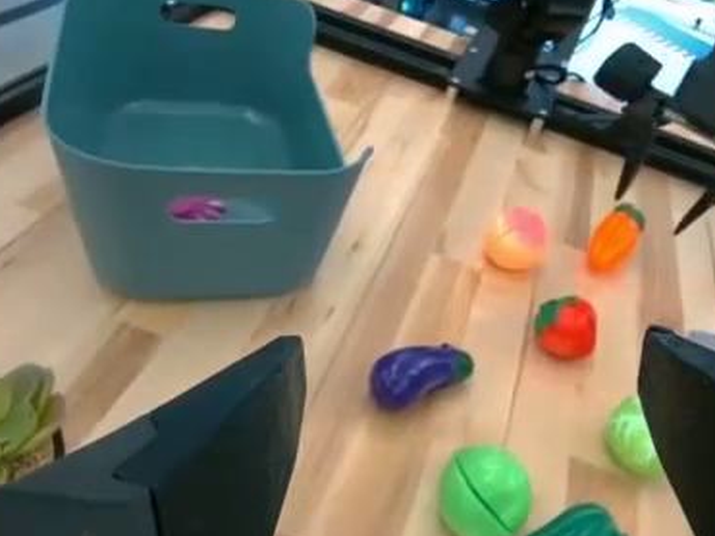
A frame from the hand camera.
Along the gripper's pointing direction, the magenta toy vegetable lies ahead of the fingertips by 239 mm.
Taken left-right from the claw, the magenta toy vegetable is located 8 mm left.
